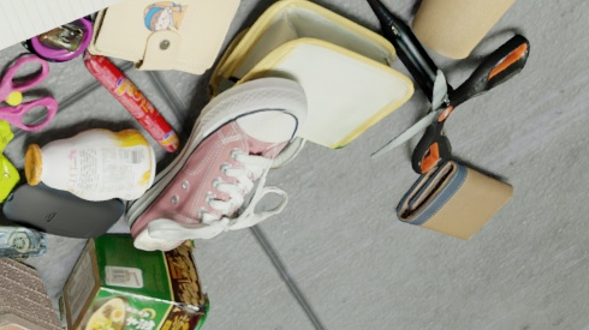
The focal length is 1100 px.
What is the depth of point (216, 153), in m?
0.934
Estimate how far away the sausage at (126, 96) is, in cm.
96.2
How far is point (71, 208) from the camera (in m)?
0.987
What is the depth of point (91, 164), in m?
0.926
